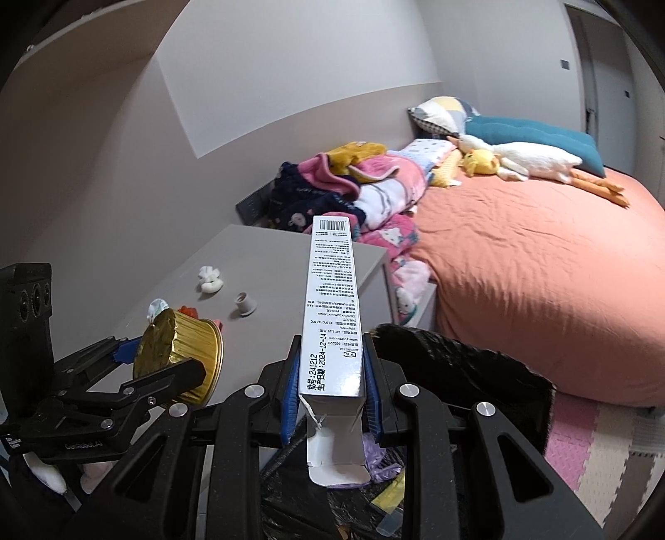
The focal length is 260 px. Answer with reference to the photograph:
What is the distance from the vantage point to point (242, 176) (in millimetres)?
676

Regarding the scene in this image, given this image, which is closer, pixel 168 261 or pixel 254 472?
pixel 254 472

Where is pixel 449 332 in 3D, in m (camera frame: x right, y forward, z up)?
(0.405, 0.808, -0.182)

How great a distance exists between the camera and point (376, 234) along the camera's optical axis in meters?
0.734

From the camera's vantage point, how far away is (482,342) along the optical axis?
0.725 m

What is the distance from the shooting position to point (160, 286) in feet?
1.794

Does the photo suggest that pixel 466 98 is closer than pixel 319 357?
No

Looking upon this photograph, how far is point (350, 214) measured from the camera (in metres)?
0.599

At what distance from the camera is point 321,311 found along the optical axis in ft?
0.402

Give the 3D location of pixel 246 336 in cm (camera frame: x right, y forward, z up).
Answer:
(-12.5, 34.6, -8.1)

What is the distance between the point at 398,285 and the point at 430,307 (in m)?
0.217

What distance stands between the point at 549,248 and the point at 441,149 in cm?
87.9

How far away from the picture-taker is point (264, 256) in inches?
19.34

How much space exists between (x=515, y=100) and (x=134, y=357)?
2.947m

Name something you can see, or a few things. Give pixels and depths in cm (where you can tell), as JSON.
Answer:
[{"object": "floor mat", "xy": [590, 440]}, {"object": "bin bag", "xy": [465, 360], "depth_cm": 33.0}, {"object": "bedspread", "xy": [520, 266], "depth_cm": 63.7}, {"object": "long box", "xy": [333, 308], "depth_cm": 12.5}]

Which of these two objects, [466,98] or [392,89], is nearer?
[392,89]

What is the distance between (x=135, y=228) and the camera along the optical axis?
0.470 m

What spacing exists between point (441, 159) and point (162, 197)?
1.287 meters
